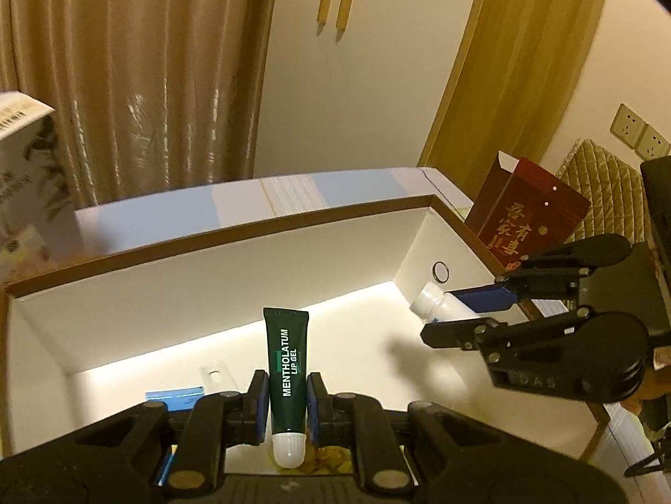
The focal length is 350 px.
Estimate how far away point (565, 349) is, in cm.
12.5
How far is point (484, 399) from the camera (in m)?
0.279
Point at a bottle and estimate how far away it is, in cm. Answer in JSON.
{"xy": [429, 298], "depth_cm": 21.8}
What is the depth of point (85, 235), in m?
0.347
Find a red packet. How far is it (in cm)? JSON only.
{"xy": [525, 221], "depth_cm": 32.1}
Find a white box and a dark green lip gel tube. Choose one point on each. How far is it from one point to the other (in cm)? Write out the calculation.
White box: at (221, 273), depth ≈ 23.8 cm
Dark green lip gel tube: at (287, 366), depth ≈ 13.6 cm
Difference in the image plane ≈ 6.3 cm
Depth difference = 23.8 - 13.6 = 10.2 cm
Straight-line distance = sqrt(difference in the image plane^2 + depth difference^2) = sqrt(6.3^2 + 10.2^2) = 12.0 cm
